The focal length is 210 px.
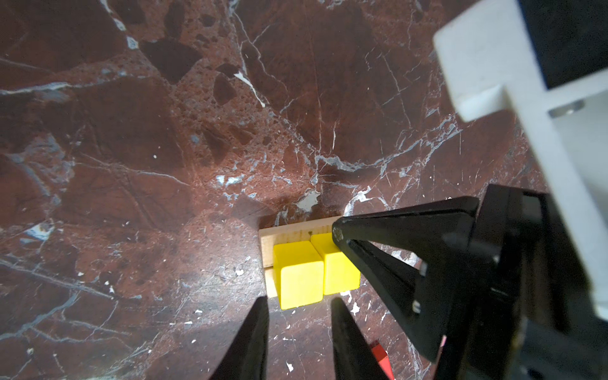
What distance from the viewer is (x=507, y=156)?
9.74 inches

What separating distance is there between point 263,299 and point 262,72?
0.444 feet

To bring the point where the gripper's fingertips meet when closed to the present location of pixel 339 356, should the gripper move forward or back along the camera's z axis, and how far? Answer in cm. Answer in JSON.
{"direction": "back", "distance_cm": 2.2}

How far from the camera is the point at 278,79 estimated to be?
15.5cm

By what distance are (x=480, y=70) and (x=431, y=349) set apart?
0.109m

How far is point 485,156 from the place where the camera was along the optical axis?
0.775 feet

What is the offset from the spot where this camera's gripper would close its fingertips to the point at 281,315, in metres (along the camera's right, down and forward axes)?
(-0.019, 0.058, 0.102)

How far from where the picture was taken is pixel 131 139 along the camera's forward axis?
0.135 metres

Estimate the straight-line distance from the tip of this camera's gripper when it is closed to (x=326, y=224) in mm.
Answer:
88

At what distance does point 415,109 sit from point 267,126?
0.447ft

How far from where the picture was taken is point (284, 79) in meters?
0.156

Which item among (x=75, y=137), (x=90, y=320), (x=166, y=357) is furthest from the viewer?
(x=166, y=357)

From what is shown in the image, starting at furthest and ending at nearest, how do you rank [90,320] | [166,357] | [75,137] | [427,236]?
[166,357] → [90,320] → [75,137] → [427,236]

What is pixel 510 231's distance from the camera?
0.274 feet

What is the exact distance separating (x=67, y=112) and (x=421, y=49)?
0.257 metres

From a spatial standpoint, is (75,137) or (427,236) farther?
(75,137)

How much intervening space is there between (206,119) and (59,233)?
11.3 centimetres

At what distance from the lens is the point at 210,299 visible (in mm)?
172

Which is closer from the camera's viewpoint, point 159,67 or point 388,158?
point 159,67

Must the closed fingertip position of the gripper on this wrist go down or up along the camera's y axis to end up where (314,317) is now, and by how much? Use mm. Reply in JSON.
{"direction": "down", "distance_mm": 66}

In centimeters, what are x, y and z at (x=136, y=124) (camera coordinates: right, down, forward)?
(-10.5, -3.8, 13.5)

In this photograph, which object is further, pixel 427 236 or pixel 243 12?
pixel 243 12

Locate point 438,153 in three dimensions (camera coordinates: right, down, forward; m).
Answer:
(0.136, -0.033, 0.214)

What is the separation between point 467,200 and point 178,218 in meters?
0.177

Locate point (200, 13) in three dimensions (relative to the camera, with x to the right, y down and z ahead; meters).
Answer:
(-0.064, -0.103, 0.133)

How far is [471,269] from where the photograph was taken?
0.079m

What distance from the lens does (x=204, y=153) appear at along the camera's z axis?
150 millimetres
